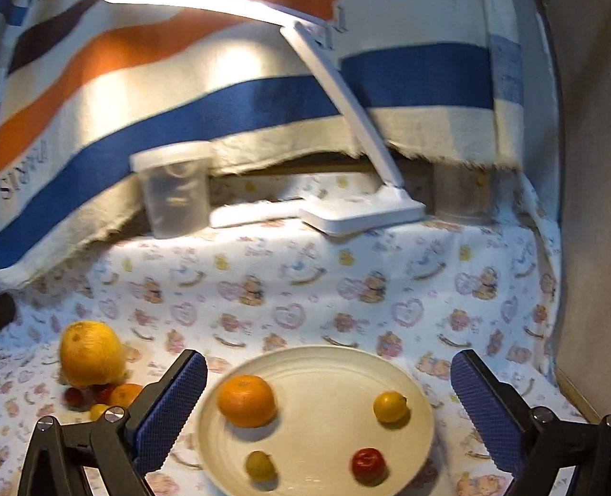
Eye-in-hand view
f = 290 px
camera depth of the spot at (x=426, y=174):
32.7 centimetres
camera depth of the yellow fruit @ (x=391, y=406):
20.4 centimetres
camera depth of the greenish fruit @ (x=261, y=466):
16.2 centimetres
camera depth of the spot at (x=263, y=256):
29.9 centimetres
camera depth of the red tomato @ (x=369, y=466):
15.5 centimetres
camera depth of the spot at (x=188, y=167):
30.5 centimetres
